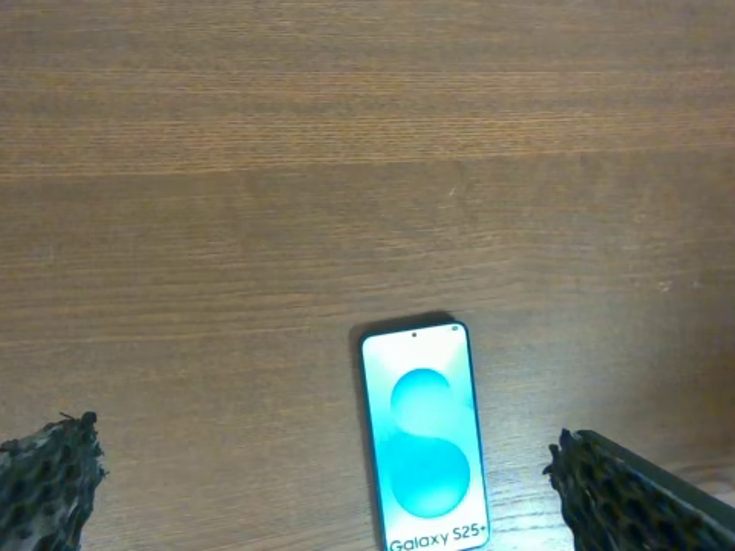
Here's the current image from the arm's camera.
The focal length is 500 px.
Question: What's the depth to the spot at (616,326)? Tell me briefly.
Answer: The depth of the spot at (616,326) is 37.8 cm.

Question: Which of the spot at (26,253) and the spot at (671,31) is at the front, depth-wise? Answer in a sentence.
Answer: Looking at the spot at (26,253) and the spot at (671,31), what sits nearer the lens is the spot at (26,253).

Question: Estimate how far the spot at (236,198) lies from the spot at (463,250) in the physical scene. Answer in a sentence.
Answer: From the spot at (463,250) to the spot at (236,198) it is 15.7 cm.

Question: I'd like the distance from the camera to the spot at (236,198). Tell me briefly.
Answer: The spot at (236,198) is at a depth of 31.3 cm.

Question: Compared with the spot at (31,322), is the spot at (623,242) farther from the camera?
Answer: Yes.

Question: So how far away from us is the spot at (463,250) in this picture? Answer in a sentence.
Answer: The distance between the camera and the spot at (463,250) comes out to 34.9 cm.

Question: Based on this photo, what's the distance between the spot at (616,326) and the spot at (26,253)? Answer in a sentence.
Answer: The real-world distance between the spot at (616,326) and the spot at (26,253) is approximately 40.2 cm.

